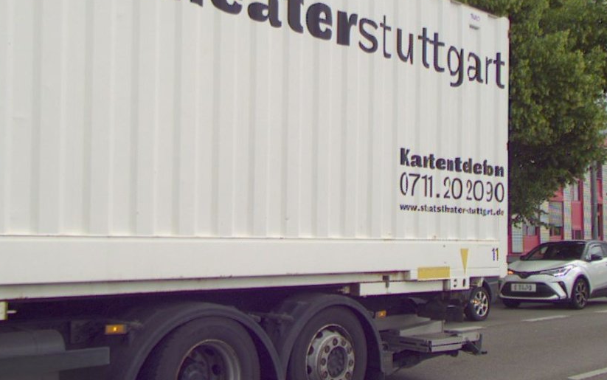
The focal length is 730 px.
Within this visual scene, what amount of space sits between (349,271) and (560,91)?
13.3 meters

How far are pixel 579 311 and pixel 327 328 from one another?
10.1 meters

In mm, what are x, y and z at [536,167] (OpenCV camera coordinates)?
(6529, -604, 21402)

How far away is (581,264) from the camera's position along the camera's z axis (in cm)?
1659

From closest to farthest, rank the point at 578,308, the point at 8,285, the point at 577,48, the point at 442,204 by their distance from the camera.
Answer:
the point at 8,285 → the point at 442,204 → the point at 578,308 → the point at 577,48

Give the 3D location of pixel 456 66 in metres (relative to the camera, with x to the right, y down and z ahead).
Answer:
(1.43, -1.12, 7.13)

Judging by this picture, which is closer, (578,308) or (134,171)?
(134,171)

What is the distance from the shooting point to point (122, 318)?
4.98 meters

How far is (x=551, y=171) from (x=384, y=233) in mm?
15919

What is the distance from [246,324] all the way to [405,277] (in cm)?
199

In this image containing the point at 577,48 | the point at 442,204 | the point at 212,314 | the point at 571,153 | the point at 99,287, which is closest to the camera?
the point at 99,287

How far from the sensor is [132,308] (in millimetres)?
5517

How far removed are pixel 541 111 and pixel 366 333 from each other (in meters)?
12.4

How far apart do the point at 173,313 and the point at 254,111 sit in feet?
5.01

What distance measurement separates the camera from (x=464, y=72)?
724 centimetres

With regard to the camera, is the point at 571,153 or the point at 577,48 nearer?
the point at 577,48

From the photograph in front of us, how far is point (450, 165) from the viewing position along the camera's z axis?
708cm

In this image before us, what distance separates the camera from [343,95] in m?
6.10

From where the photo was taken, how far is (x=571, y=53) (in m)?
17.5

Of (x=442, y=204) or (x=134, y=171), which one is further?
(x=442, y=204)

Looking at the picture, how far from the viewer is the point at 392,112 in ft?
21.4

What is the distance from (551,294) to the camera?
16.2 m

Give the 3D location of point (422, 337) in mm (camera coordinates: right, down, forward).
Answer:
(1120, 1352, 7035)
